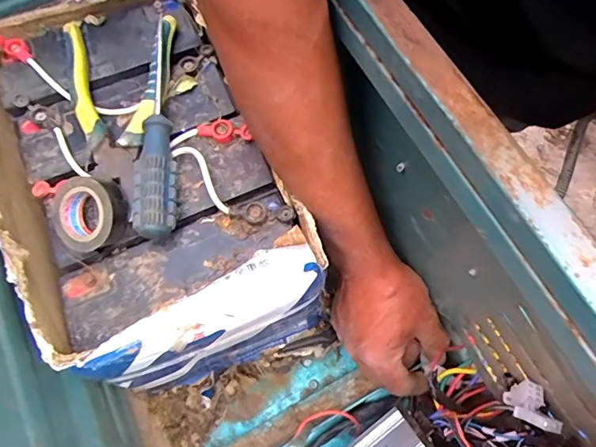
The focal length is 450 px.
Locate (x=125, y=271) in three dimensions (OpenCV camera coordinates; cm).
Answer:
(-12.5, 3.5, 33.3)

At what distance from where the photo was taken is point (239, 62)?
0.248m

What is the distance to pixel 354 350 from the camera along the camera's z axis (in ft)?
1.229

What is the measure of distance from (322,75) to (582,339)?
18.5cm

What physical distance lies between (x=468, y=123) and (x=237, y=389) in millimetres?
362

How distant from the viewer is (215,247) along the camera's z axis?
33.5 cm

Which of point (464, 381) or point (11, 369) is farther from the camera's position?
point (464, 381)

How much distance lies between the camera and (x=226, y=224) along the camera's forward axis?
13.40 inches

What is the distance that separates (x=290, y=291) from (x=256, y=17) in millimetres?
179

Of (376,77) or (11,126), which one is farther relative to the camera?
(11,126)

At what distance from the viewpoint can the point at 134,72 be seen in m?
0.399

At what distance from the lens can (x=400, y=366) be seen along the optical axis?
366 millimetres

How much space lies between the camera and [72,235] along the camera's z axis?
326mm

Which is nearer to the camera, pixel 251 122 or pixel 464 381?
pixel 251 122

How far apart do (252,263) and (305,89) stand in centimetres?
11.2

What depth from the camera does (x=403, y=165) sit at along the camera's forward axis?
0.316 m

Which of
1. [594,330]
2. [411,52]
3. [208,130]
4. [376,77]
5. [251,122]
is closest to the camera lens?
[594,330]

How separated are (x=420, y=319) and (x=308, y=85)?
0.215 meters

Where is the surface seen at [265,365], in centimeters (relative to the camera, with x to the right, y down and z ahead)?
(-3.3, 14.8, 46.5)

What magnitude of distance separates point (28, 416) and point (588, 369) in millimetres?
328

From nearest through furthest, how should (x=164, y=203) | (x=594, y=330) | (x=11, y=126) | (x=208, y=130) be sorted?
(x=594, y=330)
(x=164, y=203)
(x=208, y=130)
(x=11, y=126)

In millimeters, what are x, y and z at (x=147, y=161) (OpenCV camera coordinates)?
(-109, -45, 331)

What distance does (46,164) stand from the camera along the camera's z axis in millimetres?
368
